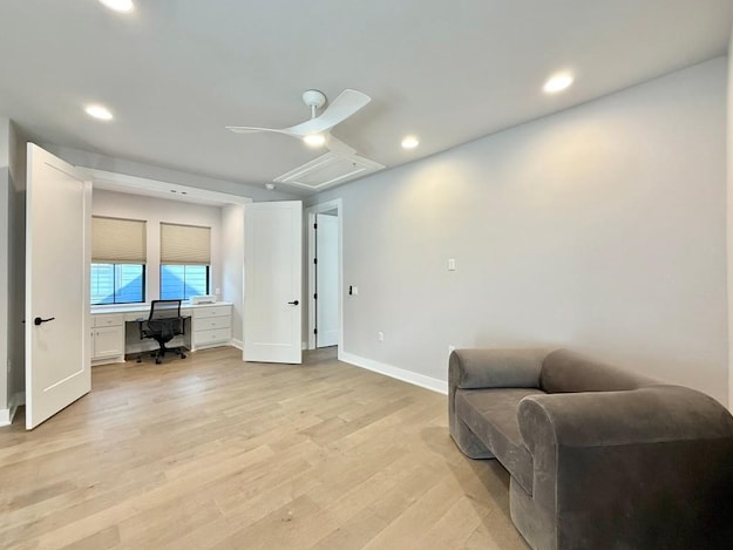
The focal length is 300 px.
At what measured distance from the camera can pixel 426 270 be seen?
3433 millimetres

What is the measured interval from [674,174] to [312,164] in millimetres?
3155

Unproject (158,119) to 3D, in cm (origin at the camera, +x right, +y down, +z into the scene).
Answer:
(-178, -134, 257)

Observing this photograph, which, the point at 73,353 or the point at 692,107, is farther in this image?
the point at 73,353

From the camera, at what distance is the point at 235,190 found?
174 inches

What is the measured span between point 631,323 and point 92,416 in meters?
4.43

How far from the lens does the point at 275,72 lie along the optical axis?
194 cm

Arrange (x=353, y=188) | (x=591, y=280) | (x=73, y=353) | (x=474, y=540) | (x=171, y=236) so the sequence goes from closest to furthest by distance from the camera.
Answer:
(x=474, y=540) → (x=591, y=280) → (x=73, y=353) → (x=353, y=188) → (x=171, y=236)

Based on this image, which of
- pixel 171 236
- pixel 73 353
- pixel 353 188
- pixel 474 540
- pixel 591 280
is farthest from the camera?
pixel 171 236

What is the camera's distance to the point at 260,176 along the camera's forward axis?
4115mm

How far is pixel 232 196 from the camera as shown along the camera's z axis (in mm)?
4368

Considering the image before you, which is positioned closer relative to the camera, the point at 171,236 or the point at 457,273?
the point at 457,273

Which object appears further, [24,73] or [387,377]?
[387,377]

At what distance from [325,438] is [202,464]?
2.74 feet

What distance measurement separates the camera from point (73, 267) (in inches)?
119

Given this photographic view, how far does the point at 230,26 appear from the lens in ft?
5.21

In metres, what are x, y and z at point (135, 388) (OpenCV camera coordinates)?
(-2.57, 1.26, 3.33)

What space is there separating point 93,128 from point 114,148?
468mm

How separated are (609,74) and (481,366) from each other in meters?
2.13

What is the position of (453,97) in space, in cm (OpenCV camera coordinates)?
(65, -133, 225)

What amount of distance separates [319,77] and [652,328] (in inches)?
111

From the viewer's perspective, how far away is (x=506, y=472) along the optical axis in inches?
76.0

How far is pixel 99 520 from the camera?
5.02ft
